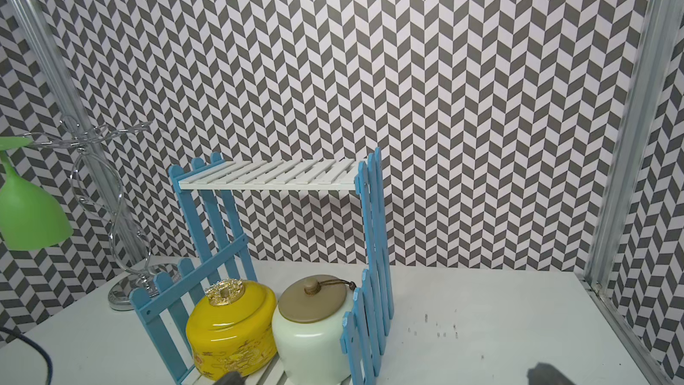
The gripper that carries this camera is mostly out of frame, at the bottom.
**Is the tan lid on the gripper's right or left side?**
Left.

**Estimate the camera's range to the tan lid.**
39.4 cm.

